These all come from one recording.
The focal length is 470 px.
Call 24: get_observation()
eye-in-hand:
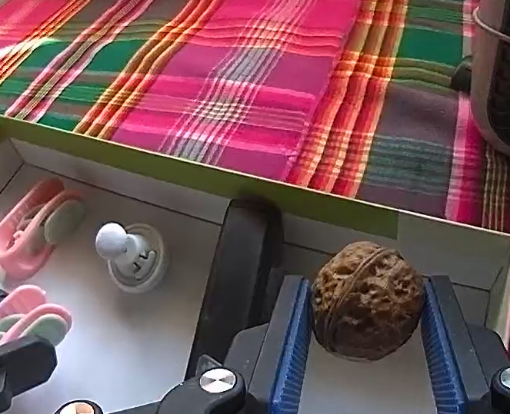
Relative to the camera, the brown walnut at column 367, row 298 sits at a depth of 11 cm.
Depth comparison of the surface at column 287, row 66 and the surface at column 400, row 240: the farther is the surface at column 287, row 66.
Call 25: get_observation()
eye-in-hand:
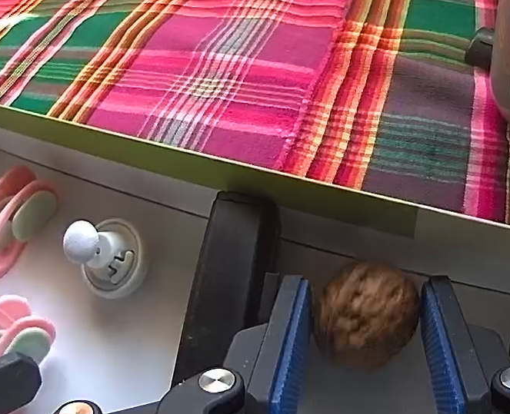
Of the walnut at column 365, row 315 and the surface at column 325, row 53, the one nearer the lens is the walnut at column 365, row 315.
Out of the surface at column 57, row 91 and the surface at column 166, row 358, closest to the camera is the surface at column 166, row 358.
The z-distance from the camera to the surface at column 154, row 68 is 22 cm.
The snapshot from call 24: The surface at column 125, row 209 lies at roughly 20 cm from the camera.
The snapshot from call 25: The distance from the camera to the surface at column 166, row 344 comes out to 14 cm.
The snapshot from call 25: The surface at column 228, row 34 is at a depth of 23 cm.
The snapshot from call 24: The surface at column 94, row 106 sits 26 cm from the camera.
